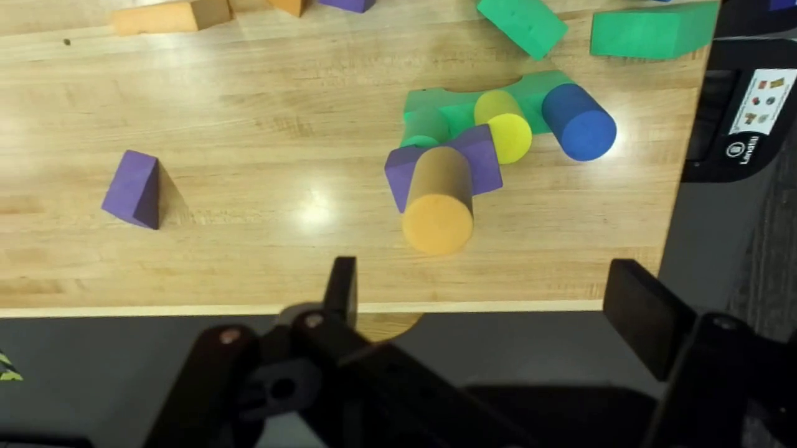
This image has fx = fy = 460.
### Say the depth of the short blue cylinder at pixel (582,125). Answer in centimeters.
31.9 cm.

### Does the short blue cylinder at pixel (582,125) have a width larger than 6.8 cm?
No.

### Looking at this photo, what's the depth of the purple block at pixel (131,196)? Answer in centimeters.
51.3 cm.

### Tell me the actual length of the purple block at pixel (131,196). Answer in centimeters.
7.9 cm.

